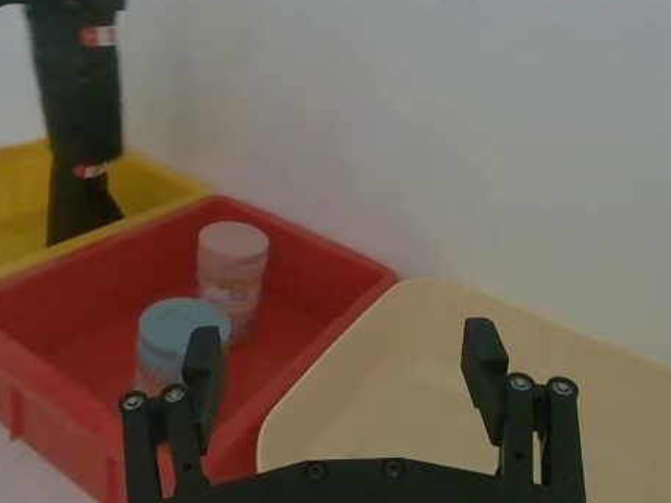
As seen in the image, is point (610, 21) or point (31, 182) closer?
point (610, 21)

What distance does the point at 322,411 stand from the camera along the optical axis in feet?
1.147

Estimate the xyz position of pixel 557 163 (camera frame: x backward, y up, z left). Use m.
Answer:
(-0.379, 0.059, -0.147)

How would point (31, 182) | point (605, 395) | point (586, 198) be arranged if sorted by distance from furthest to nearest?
point (31, 182) > point (605, 395) > point (586, 198)

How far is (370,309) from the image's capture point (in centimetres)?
37.9

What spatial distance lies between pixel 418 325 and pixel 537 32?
221mm

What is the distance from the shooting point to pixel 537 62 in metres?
0.362

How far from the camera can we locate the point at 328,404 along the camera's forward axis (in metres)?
0.356

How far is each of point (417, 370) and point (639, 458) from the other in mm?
161

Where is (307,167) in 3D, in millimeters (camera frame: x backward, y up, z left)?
(-468, 69, 23)

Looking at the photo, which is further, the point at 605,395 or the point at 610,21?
the point at 605,395

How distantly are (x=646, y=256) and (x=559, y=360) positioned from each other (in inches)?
3.73

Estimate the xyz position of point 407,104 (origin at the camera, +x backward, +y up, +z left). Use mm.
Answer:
(-411, 107, -52)

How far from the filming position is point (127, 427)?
0.142 meters

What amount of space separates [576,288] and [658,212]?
7.4 cm

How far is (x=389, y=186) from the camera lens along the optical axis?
44.1 cm

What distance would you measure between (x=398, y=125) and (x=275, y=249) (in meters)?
0.144

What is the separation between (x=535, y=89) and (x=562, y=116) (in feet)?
0.078

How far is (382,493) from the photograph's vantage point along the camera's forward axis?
11.1 cm

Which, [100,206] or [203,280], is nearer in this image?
[203,280]

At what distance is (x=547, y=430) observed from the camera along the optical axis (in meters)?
0.145

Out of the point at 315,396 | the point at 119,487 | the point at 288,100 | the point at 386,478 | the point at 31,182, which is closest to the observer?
the point at 386,478

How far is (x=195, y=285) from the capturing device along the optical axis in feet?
1.579
